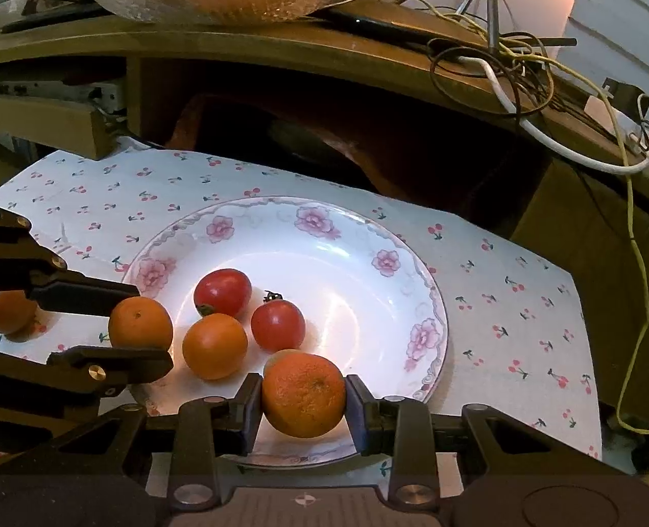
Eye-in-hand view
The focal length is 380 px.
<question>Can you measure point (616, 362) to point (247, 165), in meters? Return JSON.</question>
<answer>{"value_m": 0.457}</answer>
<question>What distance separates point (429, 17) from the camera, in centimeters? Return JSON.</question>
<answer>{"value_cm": 39.9}</answer>
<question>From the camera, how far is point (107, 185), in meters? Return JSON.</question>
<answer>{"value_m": 0.310}</answer>
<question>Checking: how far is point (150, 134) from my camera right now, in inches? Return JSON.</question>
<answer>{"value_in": 15.0}</answer>
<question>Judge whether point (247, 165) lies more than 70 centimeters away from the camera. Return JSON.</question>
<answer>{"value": false}</answer>
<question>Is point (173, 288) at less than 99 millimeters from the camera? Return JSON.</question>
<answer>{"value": false}</answer>
